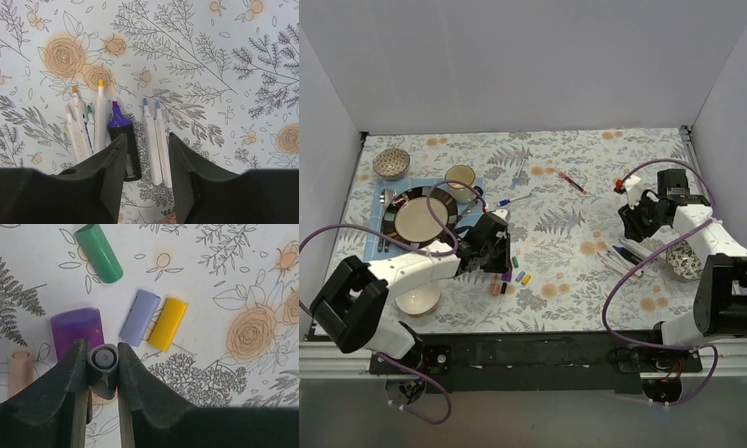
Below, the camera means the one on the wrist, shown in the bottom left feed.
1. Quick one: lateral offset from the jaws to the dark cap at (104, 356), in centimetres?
Right 0.1 centimeters.
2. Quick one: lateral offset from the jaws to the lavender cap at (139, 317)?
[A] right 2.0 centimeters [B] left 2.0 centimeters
[A] right 2.0 centimeters
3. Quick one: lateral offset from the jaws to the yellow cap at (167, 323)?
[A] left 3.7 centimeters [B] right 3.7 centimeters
[B] right 3.7 centimeters
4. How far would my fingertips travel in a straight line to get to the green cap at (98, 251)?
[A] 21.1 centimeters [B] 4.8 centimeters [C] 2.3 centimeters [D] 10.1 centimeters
[B] 4.8 centimeters
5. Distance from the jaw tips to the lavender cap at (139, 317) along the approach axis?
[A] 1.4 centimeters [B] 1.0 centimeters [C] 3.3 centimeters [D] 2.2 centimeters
[C] 3.3 centimeters
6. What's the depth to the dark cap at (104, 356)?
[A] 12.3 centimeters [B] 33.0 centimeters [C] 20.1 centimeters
[A] 12.3 centimeters
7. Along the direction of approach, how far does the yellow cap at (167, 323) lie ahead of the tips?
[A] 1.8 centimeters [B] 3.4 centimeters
[B] 3.4 centimeters
